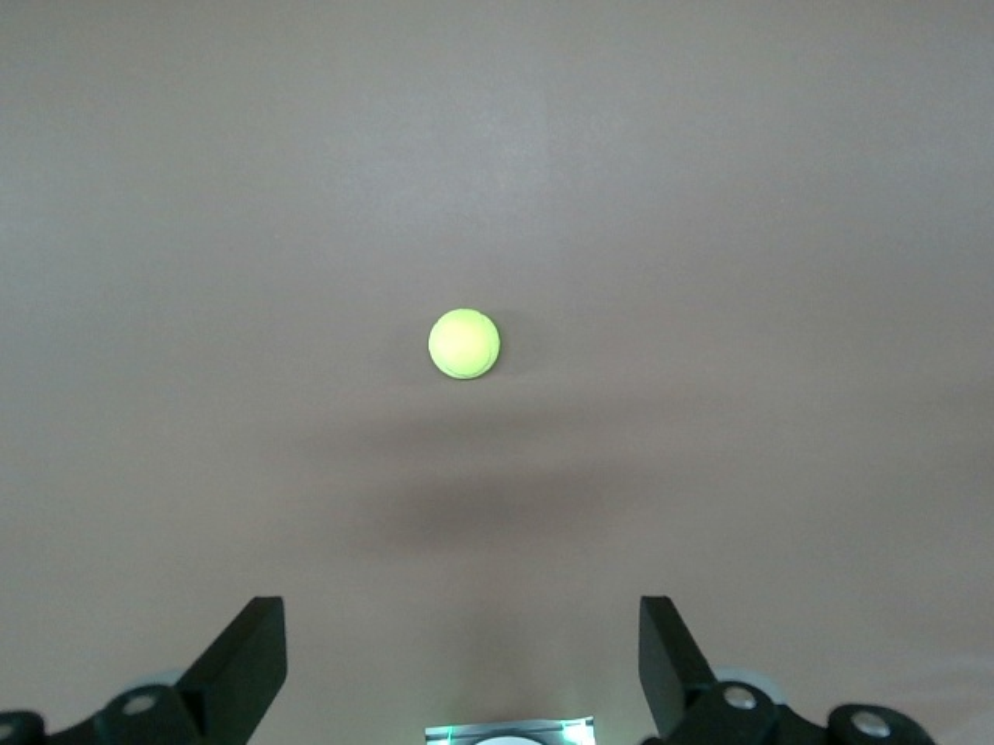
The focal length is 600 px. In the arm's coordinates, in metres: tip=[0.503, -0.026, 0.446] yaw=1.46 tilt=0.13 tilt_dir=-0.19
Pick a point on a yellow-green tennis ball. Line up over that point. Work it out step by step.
Yellow-green tennis ball: at (463, 340)
Going straight down, the gripper lands at: (494, 351)
Error right in the picture ≈ -0.028 m
Error up in the picture ≈ 0.013 m
Picture right, in the arm's axes = (cos(yaw), sin(yaw)) = (cos(1.46), sin(1.46)) = (0.111, 0.994)
Picture up, in the arm's axes = (-sin(yaw), cos(yaw)) = (-0.994, 0.111)
Move = error right × picture right + error up × picture up = -0.028 × (0.111, 0.994) + 0.013 × (-0.994, 0.111) = (-0.016, -0.026) m
New position = tip + move = (0.503, -0.026) + (-0.016, -0.026) = (0.487, -0.052) m
Length of the move = √((-0.016)² + (-0.026)²) = 0.031 m
Lined up before moving (within 0.02 m)? 0.031 ≥ 0.02, so no
